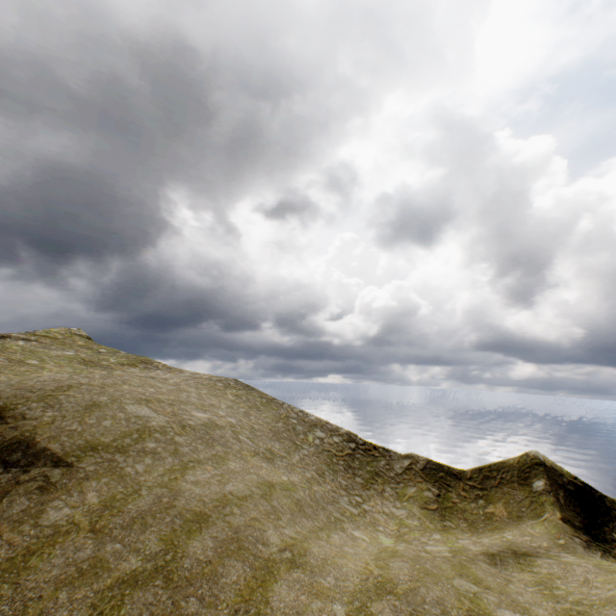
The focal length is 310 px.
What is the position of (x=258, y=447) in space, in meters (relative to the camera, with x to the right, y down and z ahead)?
(-3.59, 10.07, 22.30)

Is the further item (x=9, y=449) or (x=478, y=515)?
(x=478, y=515)

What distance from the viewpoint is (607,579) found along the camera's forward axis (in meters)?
11.6

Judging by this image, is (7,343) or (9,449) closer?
(9,449)

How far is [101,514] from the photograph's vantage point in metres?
10.7

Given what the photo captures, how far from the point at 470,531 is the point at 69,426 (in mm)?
25735

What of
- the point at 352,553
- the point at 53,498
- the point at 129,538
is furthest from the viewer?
the point at 352,553

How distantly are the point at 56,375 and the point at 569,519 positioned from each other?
116 ft

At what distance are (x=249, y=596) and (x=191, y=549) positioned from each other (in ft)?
7.80

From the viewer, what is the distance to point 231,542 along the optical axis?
422 inches

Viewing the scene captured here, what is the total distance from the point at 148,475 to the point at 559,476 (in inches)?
1173

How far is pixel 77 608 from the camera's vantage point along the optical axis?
7.87 metres

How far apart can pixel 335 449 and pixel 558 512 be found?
16666 millimetres

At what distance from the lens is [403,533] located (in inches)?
786

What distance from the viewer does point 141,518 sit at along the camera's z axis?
10.8m

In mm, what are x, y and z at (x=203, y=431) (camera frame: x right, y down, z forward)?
(-6564, 7774, 19359)

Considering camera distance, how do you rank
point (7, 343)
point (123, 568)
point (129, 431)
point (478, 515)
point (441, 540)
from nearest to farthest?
1. point (123, 568)
2. point (129, 431)
3. point (441, 540)
4. point (478, 515)
5. point (7, 343)

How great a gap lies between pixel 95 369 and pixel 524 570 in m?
38.4

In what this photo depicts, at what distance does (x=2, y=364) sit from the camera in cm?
2492

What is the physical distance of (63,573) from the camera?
863cm

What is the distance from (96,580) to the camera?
8.59 meters

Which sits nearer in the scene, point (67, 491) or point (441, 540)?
point (67, 491)

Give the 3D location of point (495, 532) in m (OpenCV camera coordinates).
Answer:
(12.56, 15.08, 20.67)
